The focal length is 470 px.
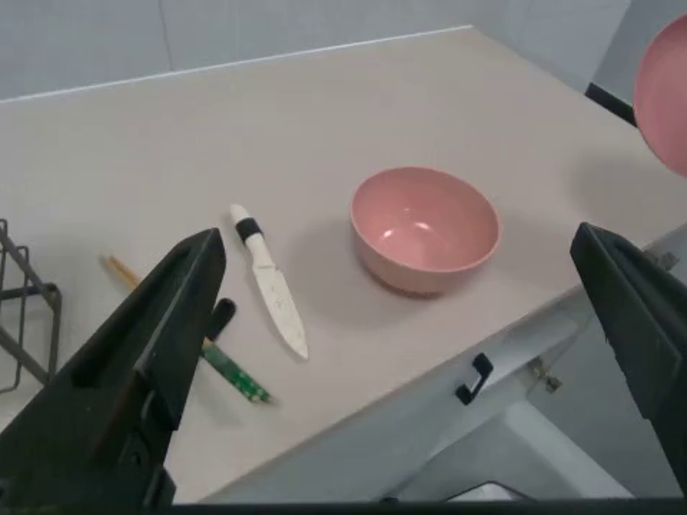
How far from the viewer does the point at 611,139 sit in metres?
0.752

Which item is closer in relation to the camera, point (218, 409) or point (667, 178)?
point (218, 409)

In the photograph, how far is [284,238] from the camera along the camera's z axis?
0.514 meters

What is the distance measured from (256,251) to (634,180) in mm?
566

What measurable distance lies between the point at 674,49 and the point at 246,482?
0.555 m

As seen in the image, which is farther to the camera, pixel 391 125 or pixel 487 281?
pixel 391 125

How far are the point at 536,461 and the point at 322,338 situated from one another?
39.03 inches

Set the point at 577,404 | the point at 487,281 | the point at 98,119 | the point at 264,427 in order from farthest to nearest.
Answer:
the point at 577,404 → the point at 98,119 → the point at 487,281 → the point at 264,427

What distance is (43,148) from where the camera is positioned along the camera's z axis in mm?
577

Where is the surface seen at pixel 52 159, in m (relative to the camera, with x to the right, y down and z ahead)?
(-0.340, -0.114, 0.565)

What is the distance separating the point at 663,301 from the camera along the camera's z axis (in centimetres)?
9.2

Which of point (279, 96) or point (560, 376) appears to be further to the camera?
point (560, 376)

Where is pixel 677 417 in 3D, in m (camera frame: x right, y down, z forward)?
(0.062, 0.029, 0.082)

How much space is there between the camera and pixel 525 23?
1.103 meters

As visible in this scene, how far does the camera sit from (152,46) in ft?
2.243

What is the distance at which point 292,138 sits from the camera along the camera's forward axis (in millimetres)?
644

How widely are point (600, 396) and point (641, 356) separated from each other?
104.8 cm

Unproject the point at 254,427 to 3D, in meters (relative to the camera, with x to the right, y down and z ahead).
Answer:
(-0.070, 0.135, 0.374)

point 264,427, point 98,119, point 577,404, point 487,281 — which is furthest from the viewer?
point 577,404

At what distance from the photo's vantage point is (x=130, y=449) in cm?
7.7

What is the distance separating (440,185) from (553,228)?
17.7 centimetres

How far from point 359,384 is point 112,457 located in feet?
1.144

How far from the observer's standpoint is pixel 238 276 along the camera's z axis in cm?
47.3
